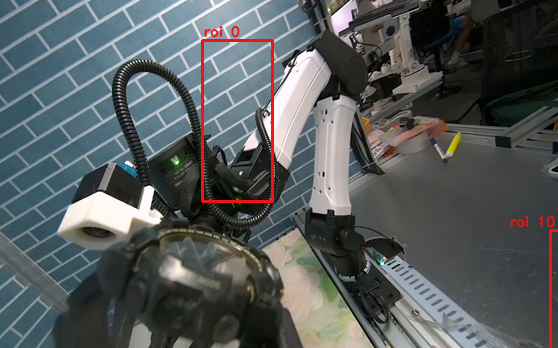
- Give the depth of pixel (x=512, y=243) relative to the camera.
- Pixel (x=512, y=243) sits about 375 mm away.
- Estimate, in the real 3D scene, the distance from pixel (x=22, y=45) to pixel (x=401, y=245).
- 889 mm
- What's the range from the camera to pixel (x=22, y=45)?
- About 474 mm.
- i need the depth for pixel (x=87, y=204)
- The camera is 128 mm from pixel (x=87, y=204).
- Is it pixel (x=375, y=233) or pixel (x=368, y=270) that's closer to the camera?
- Pixel (x=368, y=270) is in front.
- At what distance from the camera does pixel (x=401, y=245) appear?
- Its depth is about 458 mm.
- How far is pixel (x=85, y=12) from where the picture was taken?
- About 486 mm.
